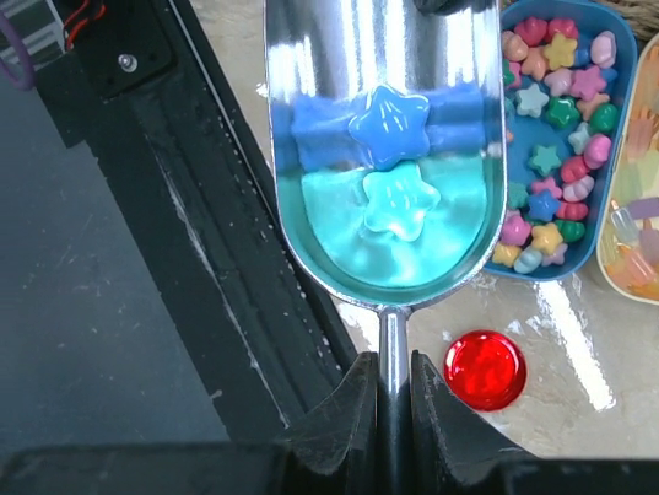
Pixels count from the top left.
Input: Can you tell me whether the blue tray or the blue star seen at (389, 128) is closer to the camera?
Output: the blue star
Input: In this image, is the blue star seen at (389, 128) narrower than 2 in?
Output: yes
